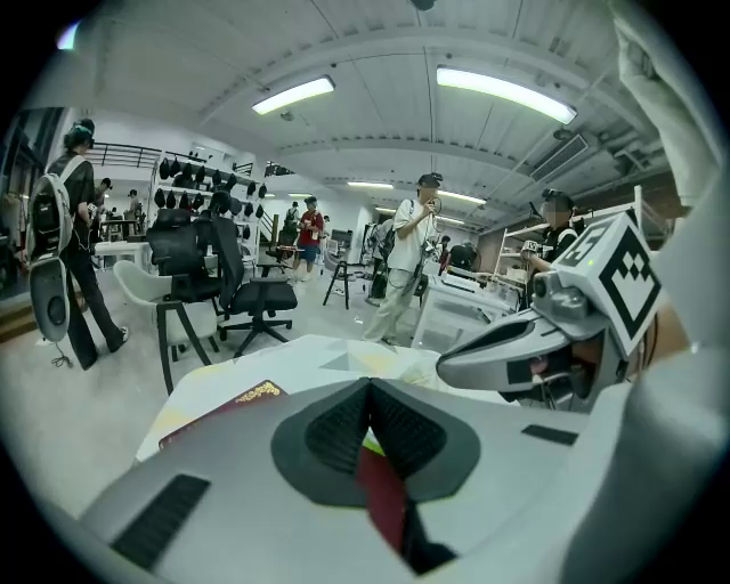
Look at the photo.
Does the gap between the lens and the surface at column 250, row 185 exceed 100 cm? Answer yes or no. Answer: yes
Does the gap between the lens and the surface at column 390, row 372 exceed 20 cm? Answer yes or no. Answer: yes
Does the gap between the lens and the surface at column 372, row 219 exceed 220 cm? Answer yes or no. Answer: yes
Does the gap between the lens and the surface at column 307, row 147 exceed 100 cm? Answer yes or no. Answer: yes
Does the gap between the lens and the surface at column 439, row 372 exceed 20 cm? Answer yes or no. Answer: no
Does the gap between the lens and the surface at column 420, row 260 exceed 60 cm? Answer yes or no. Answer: yes
